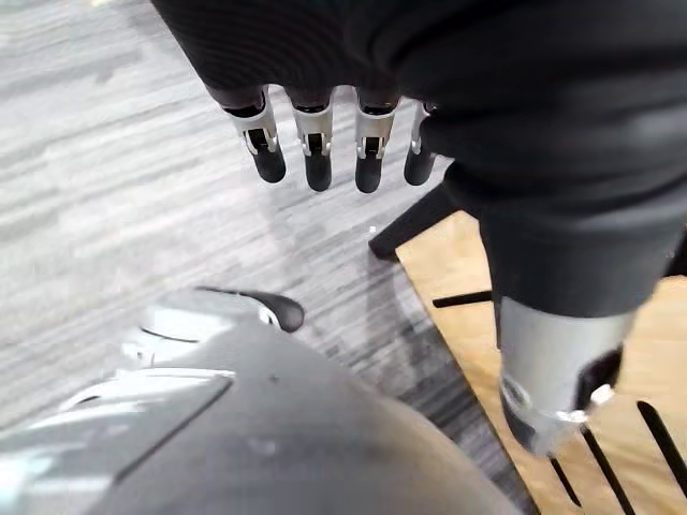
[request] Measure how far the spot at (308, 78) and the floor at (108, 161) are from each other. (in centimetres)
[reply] From the spot at (308, 78) to the floor at (108, 161) it is 69 centimetres.
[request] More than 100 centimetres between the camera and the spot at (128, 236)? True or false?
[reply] False
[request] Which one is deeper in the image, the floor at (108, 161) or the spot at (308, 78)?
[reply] Of the spot at (308, 78) and the floor at (108, 161), the one sitting further away is the floor at (108, 161).
